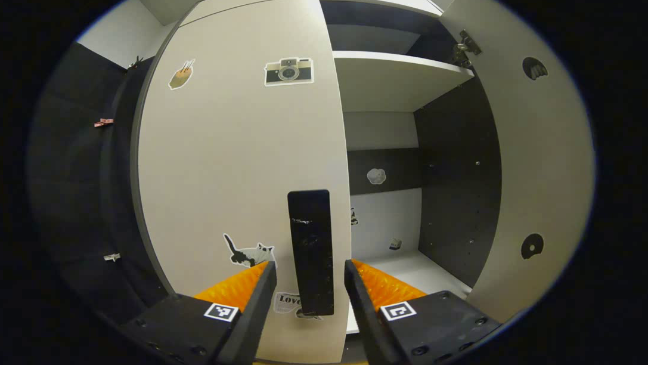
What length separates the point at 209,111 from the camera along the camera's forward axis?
0.529ft

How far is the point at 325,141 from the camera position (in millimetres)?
171

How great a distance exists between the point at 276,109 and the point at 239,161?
0.221ft

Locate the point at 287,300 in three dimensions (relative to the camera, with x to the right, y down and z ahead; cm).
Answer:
(-3.9, 16.1, 18.3)

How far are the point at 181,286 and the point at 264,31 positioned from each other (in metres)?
0.408

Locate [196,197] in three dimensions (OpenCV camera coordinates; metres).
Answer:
(-0.133, 0.020, 0.167)

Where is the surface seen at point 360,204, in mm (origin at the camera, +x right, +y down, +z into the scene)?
(91, 62, 458)

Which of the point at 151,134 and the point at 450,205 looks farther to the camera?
the point at 450,205

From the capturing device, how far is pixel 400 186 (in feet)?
1.513

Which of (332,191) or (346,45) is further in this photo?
(346,45)

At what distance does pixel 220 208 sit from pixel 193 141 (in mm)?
86

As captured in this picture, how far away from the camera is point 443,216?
0.377 metres

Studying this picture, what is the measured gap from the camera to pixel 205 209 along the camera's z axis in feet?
0.555

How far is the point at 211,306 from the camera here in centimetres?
6.5

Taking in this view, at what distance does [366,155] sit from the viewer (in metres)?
0.450

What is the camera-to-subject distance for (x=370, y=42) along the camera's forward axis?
0.326m

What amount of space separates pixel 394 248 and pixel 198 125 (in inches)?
20.93

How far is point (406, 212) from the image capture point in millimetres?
471

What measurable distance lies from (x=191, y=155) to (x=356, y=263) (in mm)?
197

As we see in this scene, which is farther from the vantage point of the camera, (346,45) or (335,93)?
(346,45)

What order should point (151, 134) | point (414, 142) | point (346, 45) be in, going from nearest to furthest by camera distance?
1. point (151, 134)
2. point (346, 45)
3. point (414, 142)

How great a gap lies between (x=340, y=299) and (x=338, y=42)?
539 mm

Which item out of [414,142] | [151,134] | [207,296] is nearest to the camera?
[207,296]
